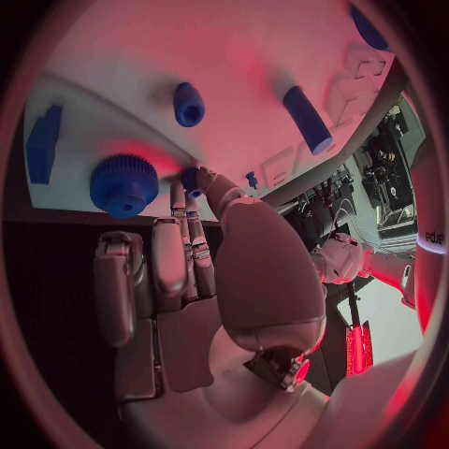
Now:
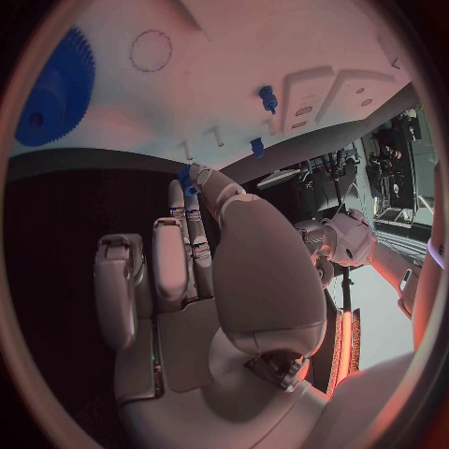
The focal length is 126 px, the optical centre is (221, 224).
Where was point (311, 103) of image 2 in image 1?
[283, 169]
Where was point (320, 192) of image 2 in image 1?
[319, 219]
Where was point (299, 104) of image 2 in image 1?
[274, 173]
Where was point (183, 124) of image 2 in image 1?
[199, 201]
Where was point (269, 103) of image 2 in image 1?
[252, 183]
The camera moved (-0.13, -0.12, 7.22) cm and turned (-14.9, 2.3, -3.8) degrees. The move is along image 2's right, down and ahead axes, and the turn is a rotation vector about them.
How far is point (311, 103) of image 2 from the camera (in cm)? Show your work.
Same point in image 1: (283, 169)
Lens distortion: too large to triangulate
Depth by eye ≈ 9.8 cm
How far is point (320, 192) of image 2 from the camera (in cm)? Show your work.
Same point in image 1: (319, 219)
Lens distortion: too large to triangulate
Depth by eye ≈ 113.1 cm
